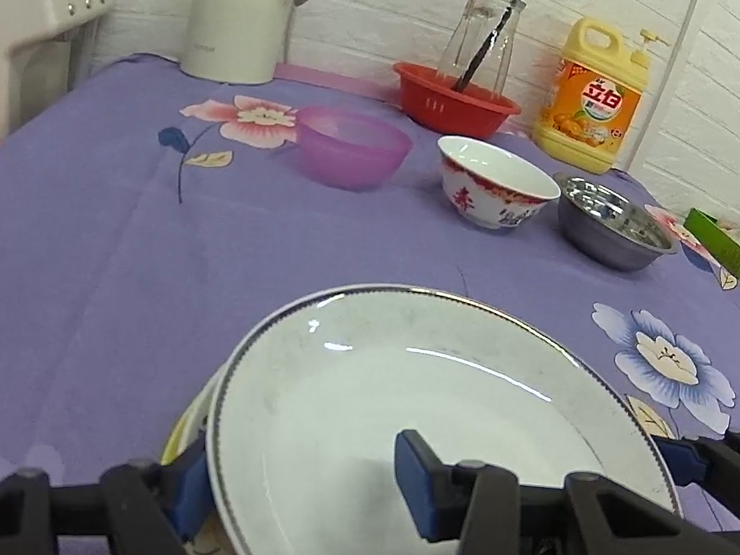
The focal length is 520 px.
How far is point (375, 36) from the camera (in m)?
0.710
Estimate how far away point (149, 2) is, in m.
0.643
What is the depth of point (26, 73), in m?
0.537
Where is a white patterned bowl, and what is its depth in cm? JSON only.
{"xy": [492, 186], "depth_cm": 37.6}
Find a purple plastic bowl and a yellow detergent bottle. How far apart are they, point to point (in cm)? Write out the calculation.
Purple plastic bowl: pixel (353, 152), depth ≈ 38.3 cm
Yellow detergent bottle: pixel (600, 83), depth ≈ 65.2 cm
Difference in the image plane ≈ 44.9 cm
Depth difference = 65.2 - 38.3 = 26.9 cm
Total distance = √(difference in the image plane² + depth difference²) = √(44.9² + 26.9²) = 52.3 cm
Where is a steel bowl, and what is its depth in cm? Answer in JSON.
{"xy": [604, 224], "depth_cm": 40.0}
